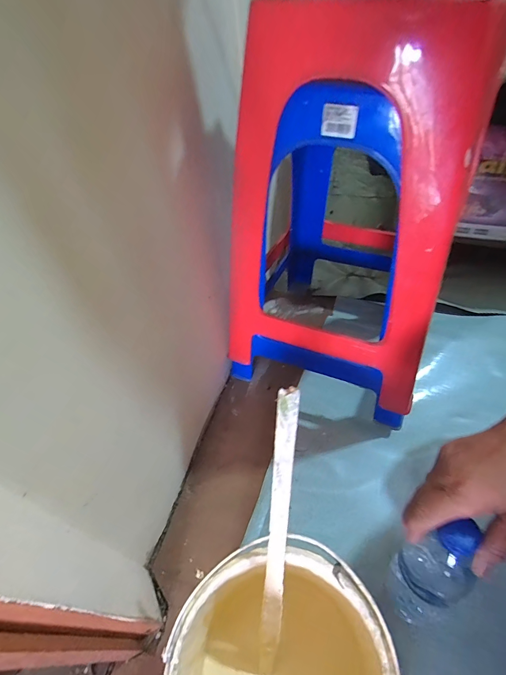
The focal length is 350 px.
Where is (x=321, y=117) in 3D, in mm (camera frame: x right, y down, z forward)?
(71, -216, 368)

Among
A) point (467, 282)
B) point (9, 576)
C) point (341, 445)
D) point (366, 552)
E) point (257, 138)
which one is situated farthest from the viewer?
point (467, 282)

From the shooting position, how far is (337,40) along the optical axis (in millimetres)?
301

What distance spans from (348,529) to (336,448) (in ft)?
0.436

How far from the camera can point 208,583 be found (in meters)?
0.291

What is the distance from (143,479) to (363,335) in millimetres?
516

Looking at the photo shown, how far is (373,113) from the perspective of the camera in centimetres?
34.6

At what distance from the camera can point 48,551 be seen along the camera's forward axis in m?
0.264

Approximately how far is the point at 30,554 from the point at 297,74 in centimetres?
44.5

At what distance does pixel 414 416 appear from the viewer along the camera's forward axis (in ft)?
1.944

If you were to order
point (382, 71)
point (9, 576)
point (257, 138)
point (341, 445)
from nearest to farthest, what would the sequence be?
1. point (9, 576)
2. point (382, 71)
3. point (257, 138)
4. point (341, 445)

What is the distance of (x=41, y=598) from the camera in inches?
9.08

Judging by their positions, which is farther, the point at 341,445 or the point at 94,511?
the point at 341,445

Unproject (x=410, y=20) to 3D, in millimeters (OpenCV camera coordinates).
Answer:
(134, -263, 310)

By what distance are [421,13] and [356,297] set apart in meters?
0.567

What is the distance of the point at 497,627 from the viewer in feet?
1.205

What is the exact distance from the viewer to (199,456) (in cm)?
58.3

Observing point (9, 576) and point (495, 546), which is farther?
point (495, 546)

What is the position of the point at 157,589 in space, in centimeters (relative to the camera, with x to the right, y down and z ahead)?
(-12.7, 34.5, 45.0)

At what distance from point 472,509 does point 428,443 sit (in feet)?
1.117

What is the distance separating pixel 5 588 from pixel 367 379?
0.475 m

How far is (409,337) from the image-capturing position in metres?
0.493

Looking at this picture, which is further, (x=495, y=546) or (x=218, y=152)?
(x=218, y=152)
